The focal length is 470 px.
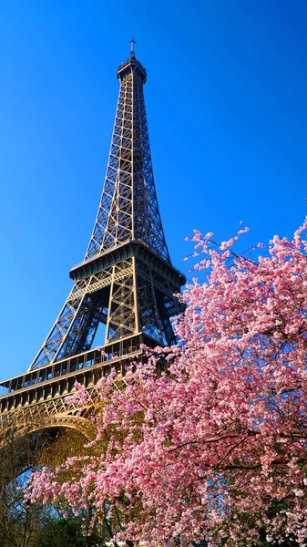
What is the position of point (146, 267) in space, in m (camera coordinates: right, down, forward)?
(-0.67, -0.54, 42.75)

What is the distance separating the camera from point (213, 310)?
9.76m

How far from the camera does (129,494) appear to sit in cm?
916

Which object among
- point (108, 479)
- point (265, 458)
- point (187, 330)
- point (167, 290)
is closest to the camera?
point (265, 458)

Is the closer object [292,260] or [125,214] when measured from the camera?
[292,260]

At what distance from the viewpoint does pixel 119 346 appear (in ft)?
104

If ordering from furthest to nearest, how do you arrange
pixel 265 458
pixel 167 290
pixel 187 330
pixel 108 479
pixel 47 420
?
pixel 167 290 > pixel 47 420 > pixel 187 330 > pixel 108 479 > pixel 265 458

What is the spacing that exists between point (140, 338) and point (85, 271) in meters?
16.3

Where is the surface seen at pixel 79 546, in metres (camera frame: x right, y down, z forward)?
(-2.37, 8.75, 15.00)

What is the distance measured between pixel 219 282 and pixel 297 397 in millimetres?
3092

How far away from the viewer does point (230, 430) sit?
846cm

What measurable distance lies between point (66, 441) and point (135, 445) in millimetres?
18644

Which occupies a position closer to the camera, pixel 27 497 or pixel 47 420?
pixel 27 497

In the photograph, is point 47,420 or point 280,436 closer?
point 280,436

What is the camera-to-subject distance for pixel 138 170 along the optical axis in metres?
54.5

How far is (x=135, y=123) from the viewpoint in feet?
193

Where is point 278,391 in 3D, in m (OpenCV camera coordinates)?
(2.04, 1.93, 7.64)

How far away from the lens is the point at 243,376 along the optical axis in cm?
842

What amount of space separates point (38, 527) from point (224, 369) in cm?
1467

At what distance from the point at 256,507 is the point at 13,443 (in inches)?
567

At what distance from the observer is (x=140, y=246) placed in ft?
138

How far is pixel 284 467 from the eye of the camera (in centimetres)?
871

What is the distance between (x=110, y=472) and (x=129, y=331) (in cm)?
2532
